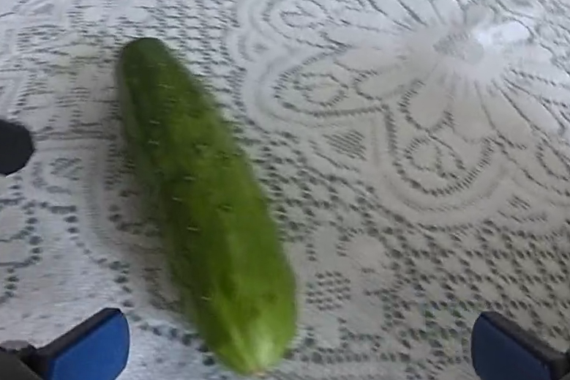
How far away does the green fruit at x=227, y=261 sit from the point where this was shot?

15.7 cm.

Would a 6 cm slot accommodate the green fruit at x=227, y=261 widthwise? Answer yes or no.

Yes.

